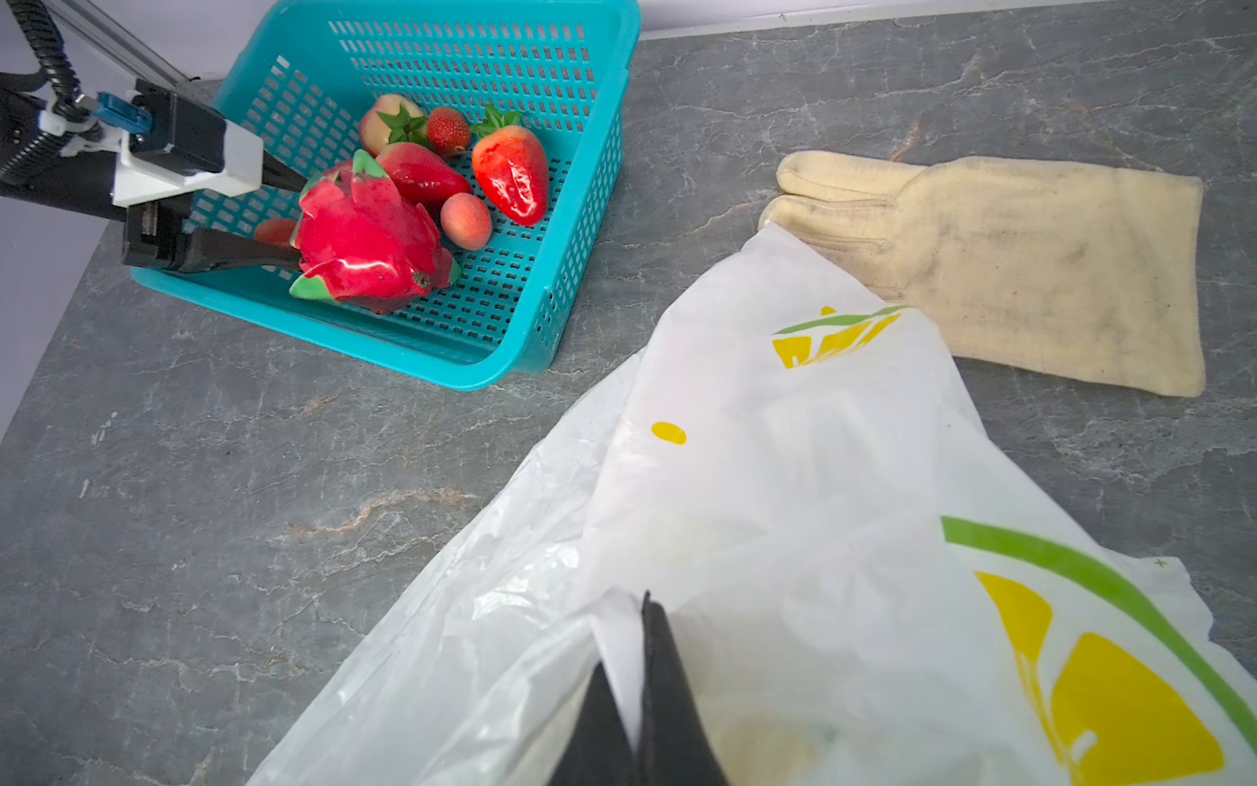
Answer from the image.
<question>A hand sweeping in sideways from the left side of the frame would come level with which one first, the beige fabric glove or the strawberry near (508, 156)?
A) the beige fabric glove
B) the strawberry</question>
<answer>B) the strawberry</answer>
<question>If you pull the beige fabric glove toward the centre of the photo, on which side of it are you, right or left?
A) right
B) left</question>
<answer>B) left</answer>
